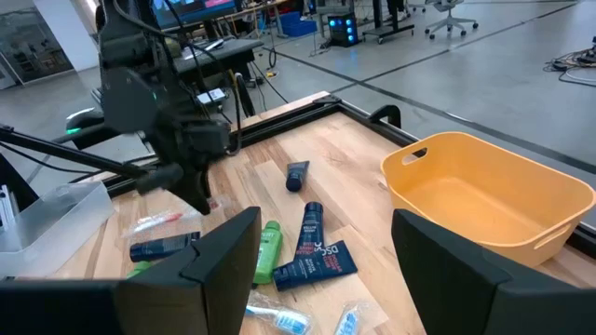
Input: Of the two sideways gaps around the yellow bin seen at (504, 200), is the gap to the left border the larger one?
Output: yes
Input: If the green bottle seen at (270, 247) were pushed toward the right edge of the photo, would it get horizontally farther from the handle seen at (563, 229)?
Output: no
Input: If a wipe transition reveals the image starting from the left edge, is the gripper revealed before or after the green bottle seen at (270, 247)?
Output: after
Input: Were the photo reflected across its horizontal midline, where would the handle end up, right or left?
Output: right
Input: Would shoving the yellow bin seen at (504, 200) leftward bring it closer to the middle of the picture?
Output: yes
